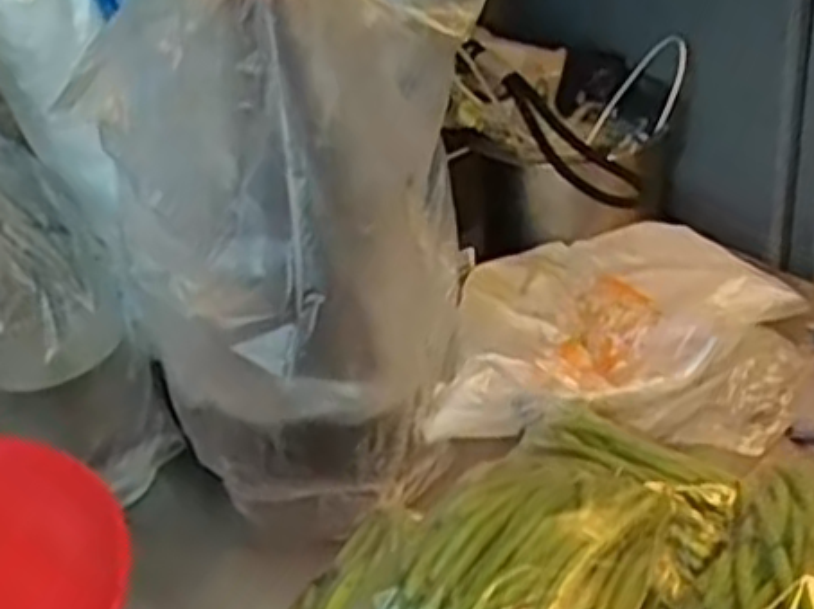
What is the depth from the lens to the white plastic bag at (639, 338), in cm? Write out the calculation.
Edge pixels: (461, 345), (806, 360)
True size parallel to the image plane ≈ 20.5 cm
Size in pixels = sqrt((806 - 461)^2 + (360 - 345)^2) = 345 px
Focal length ≈ 1040 px
Distance from the camera = focal length * true size / size in pixels = 1040 * 20.5 / 345 = 61.8 cm
